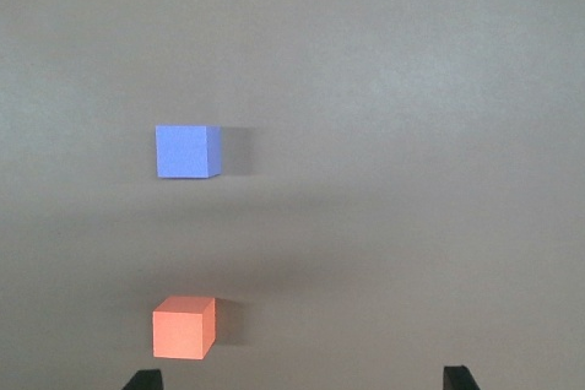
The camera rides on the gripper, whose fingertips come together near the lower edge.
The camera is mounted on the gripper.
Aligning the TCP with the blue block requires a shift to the left.
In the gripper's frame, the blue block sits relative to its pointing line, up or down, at 77 mm up.
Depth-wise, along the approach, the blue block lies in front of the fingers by 397 mm.
